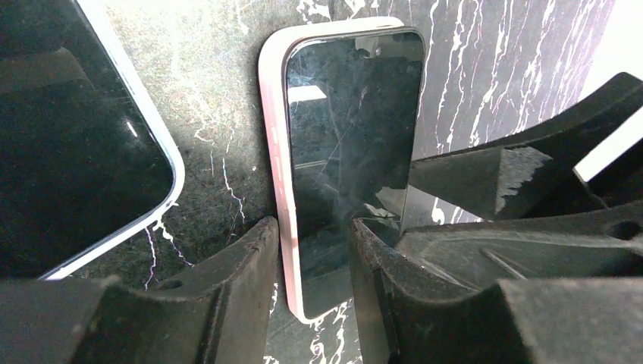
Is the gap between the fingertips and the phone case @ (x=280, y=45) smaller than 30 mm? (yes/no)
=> No.
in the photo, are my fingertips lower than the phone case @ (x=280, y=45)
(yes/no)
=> Yes.
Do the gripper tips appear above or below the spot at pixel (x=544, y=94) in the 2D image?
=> Below.
